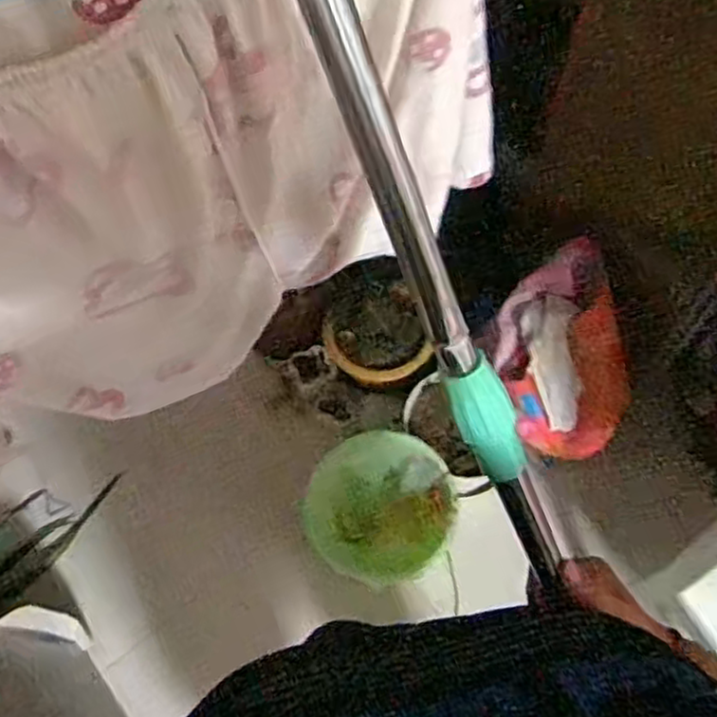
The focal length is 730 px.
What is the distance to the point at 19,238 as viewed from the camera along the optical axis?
403mm

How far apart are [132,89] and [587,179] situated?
3.249 feet

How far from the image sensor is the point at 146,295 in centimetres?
51.9

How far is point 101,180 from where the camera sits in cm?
39.8

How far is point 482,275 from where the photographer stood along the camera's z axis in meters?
1.33

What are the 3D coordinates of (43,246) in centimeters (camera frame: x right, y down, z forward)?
(-18.3, -6.5, 42.0)

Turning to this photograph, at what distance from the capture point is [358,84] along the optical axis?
0.27m

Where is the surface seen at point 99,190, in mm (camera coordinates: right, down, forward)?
(-144, -94, 403)

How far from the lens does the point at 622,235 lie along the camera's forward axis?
1220mm

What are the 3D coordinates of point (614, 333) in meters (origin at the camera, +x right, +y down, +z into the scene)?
(0.434, -0.043, 1.232)

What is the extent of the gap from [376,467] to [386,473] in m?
0.02

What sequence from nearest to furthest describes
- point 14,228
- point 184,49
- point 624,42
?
point 184,49, point 14,228, point 624,42

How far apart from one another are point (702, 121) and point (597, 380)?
1.464 ft

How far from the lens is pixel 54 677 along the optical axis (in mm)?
1242

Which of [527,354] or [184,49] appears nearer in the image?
[184,49]

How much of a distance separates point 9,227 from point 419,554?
3.796 ft

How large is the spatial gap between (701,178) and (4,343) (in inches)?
39.00

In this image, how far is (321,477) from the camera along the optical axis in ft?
4.64

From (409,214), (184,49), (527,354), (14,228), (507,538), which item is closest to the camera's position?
(409,214)

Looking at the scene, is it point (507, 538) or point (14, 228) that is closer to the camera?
point (14, 228)

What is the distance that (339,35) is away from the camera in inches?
10.08

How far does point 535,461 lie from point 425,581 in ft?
1.06

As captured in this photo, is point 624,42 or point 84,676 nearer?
point 624,42
